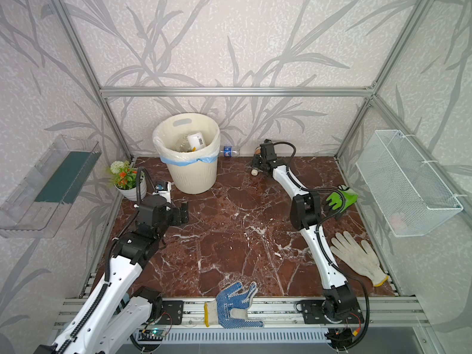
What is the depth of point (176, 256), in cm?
88.2
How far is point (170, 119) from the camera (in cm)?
98.9
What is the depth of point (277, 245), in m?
0.911
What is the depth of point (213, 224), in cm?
97.5
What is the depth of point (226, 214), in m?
1.005
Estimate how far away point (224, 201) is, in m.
1.053
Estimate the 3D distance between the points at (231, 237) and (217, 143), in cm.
40.2
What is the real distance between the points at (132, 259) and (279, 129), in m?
0.946
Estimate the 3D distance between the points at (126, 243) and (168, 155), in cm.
40.8
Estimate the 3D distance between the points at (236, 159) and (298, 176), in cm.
34.5
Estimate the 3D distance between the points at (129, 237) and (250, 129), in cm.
82.9
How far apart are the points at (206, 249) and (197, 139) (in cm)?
46.3
